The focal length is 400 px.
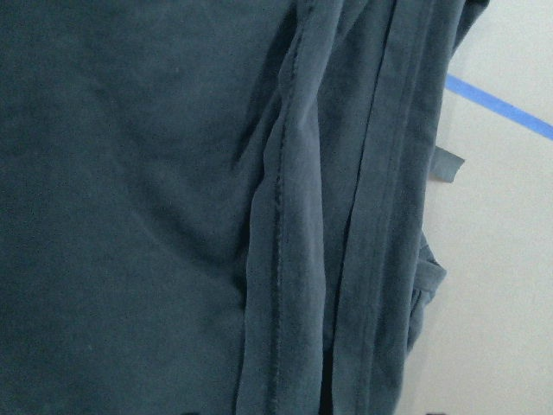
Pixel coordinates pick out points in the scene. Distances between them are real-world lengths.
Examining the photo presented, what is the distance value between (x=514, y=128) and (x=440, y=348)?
149 mm

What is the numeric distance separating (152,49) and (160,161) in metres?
0.052

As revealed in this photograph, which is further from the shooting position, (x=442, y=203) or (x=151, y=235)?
(x=442, y=203)

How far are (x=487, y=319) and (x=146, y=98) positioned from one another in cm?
23.2

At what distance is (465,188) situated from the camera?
0.244 metres

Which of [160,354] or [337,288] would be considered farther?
[337,288]

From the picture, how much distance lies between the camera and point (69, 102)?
7.21 inches

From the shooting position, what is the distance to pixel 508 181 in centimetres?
25.5

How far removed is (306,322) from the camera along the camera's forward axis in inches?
7.41

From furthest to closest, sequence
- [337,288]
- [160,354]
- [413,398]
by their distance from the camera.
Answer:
[413,398] → [337,288] → [160,354]

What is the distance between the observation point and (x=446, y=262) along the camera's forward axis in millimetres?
237

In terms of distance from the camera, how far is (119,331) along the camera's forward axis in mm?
179

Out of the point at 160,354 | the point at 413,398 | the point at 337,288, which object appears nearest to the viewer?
the point at 160,354

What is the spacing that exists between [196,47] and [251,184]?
71 mm

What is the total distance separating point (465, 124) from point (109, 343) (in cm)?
23.2

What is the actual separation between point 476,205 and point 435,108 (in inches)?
2.92

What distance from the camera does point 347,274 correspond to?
205 mm

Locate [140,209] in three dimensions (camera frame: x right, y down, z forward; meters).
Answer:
(-0.064, 0.002, 0.187)

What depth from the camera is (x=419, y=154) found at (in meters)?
0.209

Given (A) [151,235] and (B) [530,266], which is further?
(B) [530,266]

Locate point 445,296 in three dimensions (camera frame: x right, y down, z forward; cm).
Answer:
(9.9, 5.3, 23.5)

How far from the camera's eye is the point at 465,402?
0.236m

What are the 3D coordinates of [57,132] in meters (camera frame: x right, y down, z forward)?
(-0.101, -0.034, 0.182)
